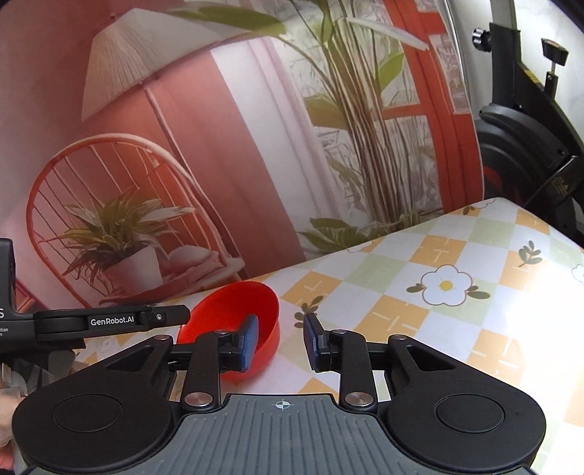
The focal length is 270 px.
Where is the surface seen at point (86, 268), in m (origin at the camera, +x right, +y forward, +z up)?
(-0.414, 0.476, -0.029)

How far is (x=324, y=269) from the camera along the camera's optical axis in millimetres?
342

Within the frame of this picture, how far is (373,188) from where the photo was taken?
441mm

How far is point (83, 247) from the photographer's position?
444 mm

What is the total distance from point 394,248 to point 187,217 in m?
0.334

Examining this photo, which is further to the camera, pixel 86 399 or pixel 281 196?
pixel 281 196

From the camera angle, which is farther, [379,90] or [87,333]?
[379,90]

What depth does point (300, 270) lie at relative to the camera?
1.195 ft

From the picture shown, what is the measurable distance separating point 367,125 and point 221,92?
228mm

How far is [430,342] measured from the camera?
0.663 feet

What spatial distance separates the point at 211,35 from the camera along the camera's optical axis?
283 mm

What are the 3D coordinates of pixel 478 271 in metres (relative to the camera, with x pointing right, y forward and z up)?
(0.206, 0.230, -0.017)

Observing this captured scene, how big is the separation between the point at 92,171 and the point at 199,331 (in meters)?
0.325

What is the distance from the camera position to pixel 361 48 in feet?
1.008

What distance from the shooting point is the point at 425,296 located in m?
0.241

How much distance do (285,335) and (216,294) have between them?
90mm

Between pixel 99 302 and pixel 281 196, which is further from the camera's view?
pixel 99 302

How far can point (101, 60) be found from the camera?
0.259 metres

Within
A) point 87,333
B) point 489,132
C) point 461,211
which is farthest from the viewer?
point 489,132

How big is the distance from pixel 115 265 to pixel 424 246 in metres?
0.547

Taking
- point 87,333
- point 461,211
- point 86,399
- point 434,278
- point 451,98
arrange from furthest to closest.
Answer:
1. point 451,98
2. point 461,211
3. point 434,278
4. point 87,333
5. point 86,399

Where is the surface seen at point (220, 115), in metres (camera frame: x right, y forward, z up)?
(-0.088, 0.357, 0.204)

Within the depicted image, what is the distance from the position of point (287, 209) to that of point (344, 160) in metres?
0.127
